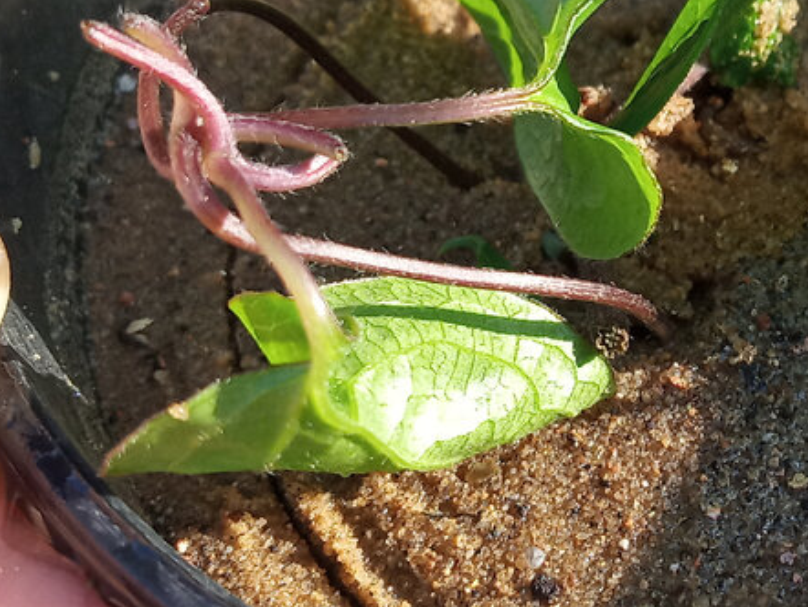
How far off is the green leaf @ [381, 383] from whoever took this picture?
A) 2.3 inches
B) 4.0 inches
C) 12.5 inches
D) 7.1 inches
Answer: D
